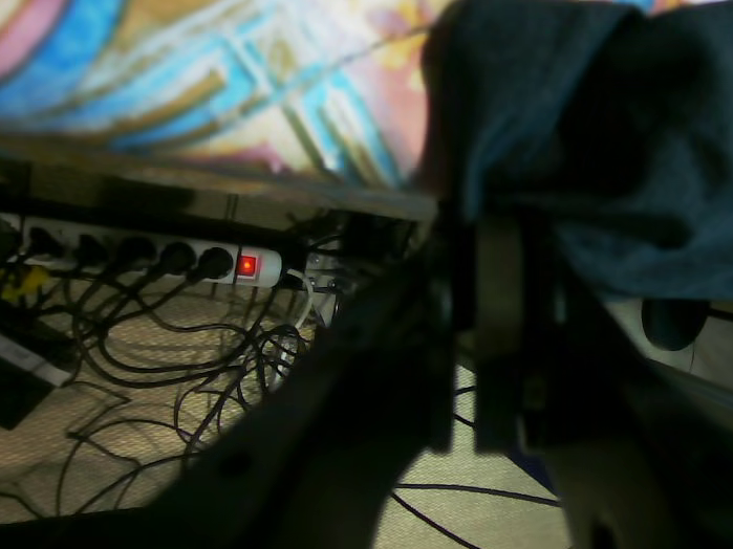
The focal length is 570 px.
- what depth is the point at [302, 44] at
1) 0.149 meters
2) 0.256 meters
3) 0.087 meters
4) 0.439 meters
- 3)
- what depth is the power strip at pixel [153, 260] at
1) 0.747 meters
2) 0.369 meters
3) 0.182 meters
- 1)
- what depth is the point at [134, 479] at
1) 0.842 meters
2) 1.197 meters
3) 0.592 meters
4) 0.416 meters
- 1)
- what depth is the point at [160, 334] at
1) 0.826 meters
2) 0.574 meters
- 1)
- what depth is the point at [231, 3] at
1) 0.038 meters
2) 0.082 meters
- 2)
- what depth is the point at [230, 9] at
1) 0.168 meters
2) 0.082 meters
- 2)
